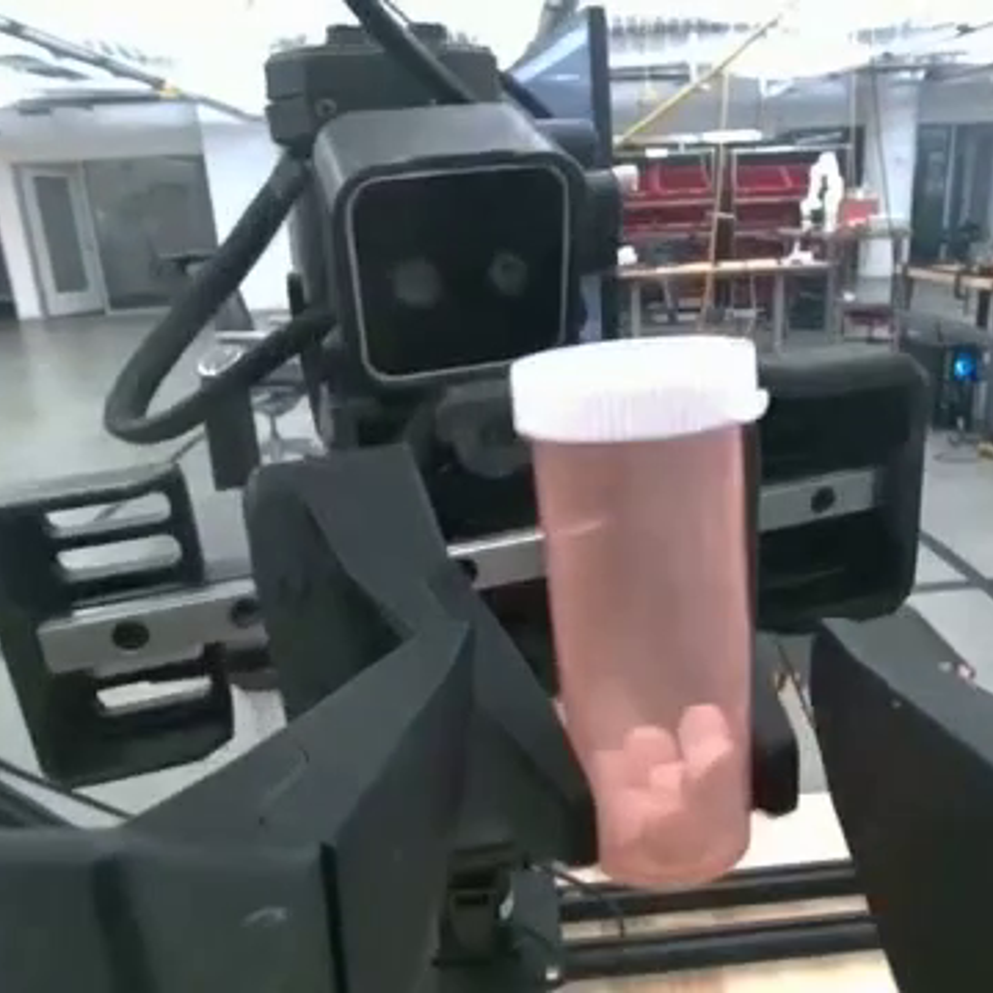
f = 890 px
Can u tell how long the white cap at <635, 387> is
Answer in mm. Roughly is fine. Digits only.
28
